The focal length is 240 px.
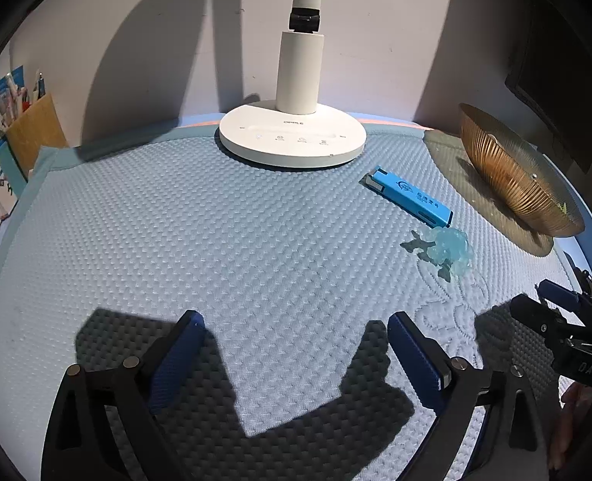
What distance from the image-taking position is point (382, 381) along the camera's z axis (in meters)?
0.10

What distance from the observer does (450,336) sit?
11.3 centimetres

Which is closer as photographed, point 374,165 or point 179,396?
point 179,396

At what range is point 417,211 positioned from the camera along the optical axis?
0.17 meters

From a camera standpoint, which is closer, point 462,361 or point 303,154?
point 462,361

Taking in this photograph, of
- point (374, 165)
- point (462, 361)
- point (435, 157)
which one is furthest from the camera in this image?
point (435, 157)

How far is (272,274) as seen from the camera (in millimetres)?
131

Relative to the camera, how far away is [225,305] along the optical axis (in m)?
0.12

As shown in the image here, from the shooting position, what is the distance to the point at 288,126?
0.704ft

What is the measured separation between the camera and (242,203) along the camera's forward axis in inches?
6.40

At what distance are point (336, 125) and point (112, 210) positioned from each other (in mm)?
229

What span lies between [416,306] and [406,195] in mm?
89

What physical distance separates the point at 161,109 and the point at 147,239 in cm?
23.8

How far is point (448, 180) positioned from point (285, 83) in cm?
20.8

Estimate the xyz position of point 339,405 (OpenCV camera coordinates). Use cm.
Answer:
(2.1, 7.7, 8.9)

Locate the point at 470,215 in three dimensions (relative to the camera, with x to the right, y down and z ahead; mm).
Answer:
(172, -26, 187)

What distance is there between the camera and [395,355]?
0.348 ft

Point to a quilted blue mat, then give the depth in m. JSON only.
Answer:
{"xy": [257, 240], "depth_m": 0.144}
